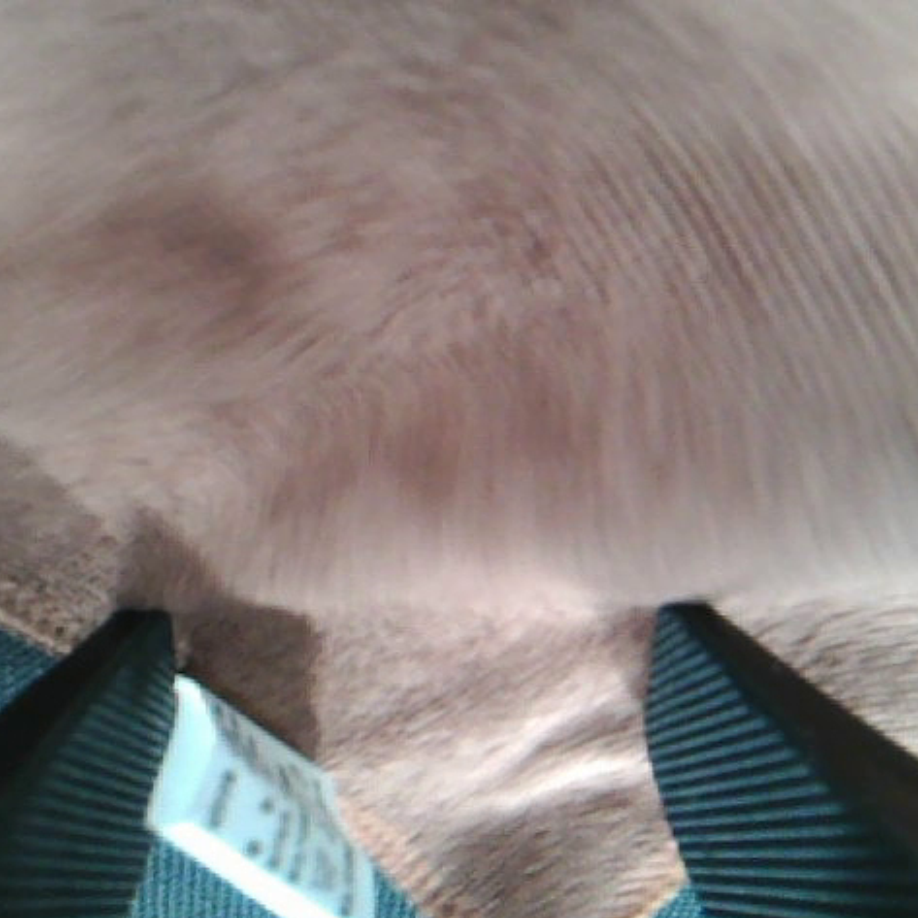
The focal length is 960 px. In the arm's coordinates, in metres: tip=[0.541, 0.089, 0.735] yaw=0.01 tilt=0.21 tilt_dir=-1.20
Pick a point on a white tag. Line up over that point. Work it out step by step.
White tag: at (257, 816)
Where the gripper would land: (405, 659)
Gap right in the picture: about -0.019 m
Gap up in the picture: about -0.008 m
Picture right, in the arm's axes = (cos(yaw), sin(yaw)) = (cos(0.01), sin(0.01)) = (1.000, 0.010)
Picture up, in the arm's axes = (-sin(yaw), cos(yaw)) = (-0.010, 1.000)
Move = gap right * picture right + gap up * picture up = -0.019 * (1.000, 0.010) + (-0.008) * (-0.010, 1.000) = (-0.019, -0.008) m
Goal = tip + move = (0.541, 0.089) + (-0.019, -0.008) = (0.522, 0.081) m
Distance to move = sqrt((-0.019)^2 + (-0.008)^2) = 0.021 m
Lined up already (within 0.02 m)? 0.021 >= 0.02, so no
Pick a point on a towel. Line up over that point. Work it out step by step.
Towel: at (433, 352)
Where the gripper would land: (405, 659)
Gap right in the picture: about 0.001 m
Gap up in the picture: about 0.043 m
Picture right, in the arm's axes = (cos(yaw), sin(yaw)) = (cos(0.01), sin(0.01)) = (1.000, 0.010)
Picture up, in the arm's axes = (-sin(yaw), cos(yaw)) = (-0.010, 1.000)
Move = gap right * picture right + gap up * picture up = 0.001 * (1.000, 0.010) + 0.043 * (-0.010, 1.000) = (0.001, 0.043) m
Goal = tip + move = (0.541, 0.089) + (0.001, 0.043) = (0.542, 0.132) m
Distance to move = sqrt(0.001^2 + 0.043^2) = 0.043 m
Lined up already (within 0.02 m)? 0.043 >= 0.02, so no
